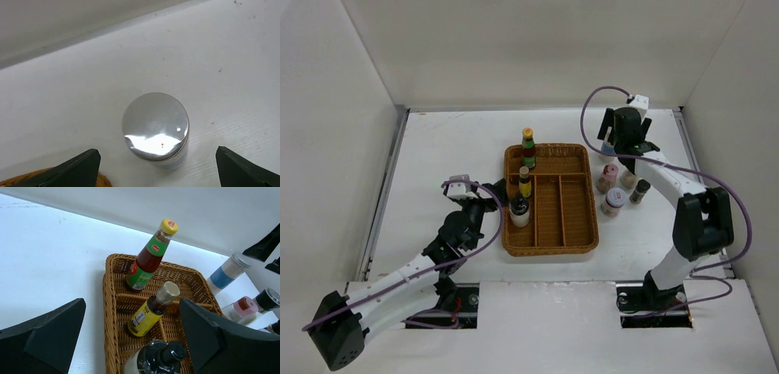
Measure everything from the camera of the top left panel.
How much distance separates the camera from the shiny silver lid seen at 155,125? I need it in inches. About 7.1in from the camera.
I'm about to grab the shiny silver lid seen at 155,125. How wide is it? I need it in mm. Maybe 58mm.
